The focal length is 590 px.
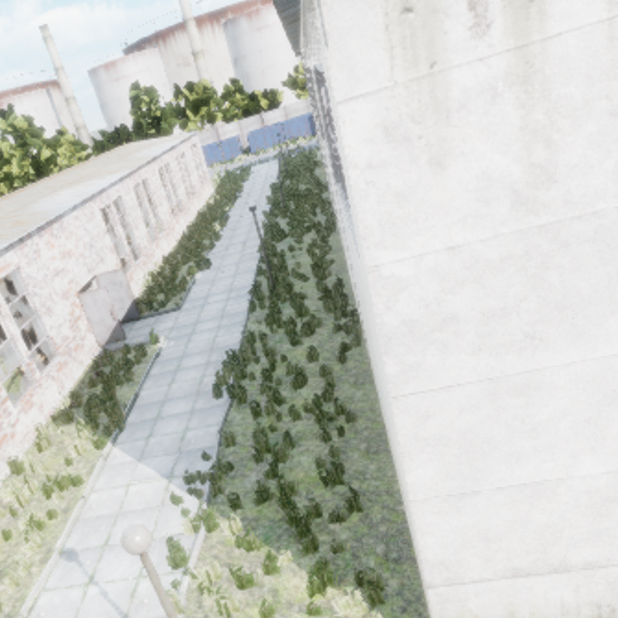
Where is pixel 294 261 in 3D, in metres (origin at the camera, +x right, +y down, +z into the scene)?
(-0.80, -1.93, 26.34)

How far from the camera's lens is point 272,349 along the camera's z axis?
685 inches

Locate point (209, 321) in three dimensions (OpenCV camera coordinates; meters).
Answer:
(-3.76, 0.54, 21.66)

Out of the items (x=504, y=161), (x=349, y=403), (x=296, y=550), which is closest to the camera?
(x=504, y=161)

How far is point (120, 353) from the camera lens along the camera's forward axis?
20.8 metres

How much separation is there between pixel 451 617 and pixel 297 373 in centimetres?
917

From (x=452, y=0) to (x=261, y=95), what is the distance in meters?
80.4

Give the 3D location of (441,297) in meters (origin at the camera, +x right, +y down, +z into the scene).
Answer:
(1.16, -0.06, 5.67)

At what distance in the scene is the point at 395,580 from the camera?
28.6 ft

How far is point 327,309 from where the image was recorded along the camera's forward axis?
64.0ft

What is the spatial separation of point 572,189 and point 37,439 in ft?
49.5

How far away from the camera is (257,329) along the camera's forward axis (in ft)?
65.0

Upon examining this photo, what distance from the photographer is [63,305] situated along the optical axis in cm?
1980

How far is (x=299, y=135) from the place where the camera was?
7203 centimetres

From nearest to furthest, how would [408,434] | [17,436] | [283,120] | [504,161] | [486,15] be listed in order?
[486,15] → [504,161] → [408,434] → [17,436] → [283,120]

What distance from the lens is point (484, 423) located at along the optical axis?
6139mm

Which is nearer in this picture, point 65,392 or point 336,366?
point 336,366

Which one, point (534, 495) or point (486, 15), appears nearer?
point (486, 15)

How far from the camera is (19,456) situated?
48.7ft

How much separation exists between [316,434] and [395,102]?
29.6ft

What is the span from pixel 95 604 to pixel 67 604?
1.93 feet

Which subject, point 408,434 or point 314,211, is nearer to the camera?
point 408,434

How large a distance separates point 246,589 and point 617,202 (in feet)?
24.1
